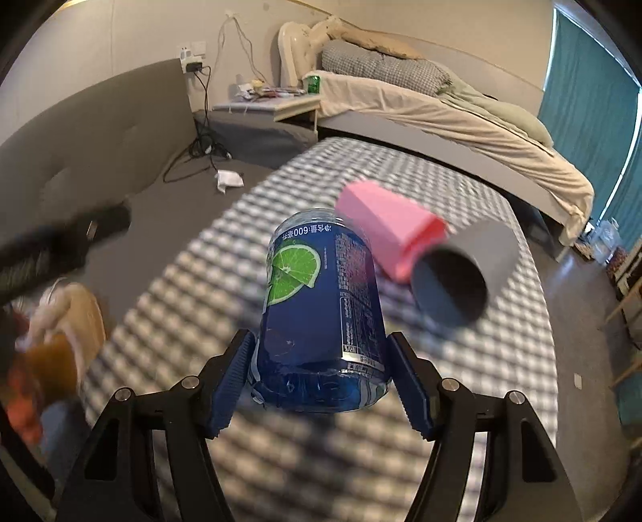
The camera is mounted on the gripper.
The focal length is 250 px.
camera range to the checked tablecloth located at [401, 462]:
11.1 cm.
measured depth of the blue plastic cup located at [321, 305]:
10.2 cm.
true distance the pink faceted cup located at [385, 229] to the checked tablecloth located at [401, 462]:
16.6 cm.
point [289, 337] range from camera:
9.5 cm.
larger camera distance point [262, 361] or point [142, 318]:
Point [142, 318].
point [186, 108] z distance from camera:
69.7 cm.
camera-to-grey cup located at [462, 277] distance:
19.7 cm.
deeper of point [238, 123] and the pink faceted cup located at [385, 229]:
Point [238, 123].
